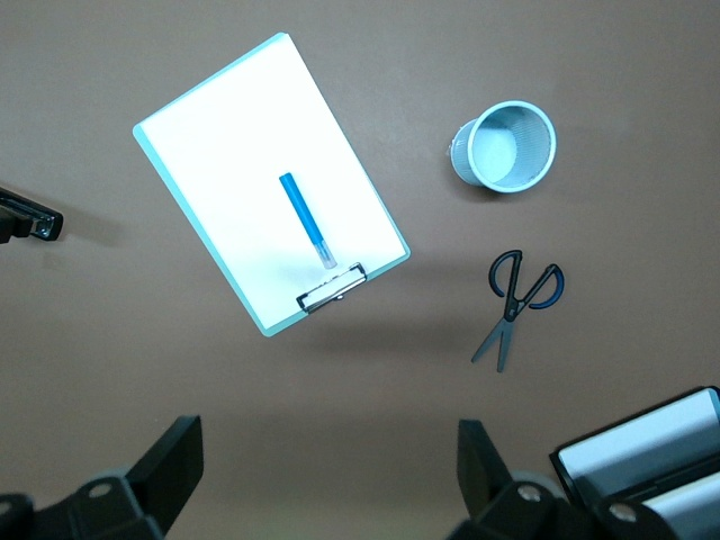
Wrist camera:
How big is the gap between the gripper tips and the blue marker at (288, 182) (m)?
0.407 m

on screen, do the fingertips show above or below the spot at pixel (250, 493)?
above

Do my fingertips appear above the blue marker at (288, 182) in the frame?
no

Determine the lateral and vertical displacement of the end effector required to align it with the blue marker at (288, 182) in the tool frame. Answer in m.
0.075 m left, then 0.125 m up

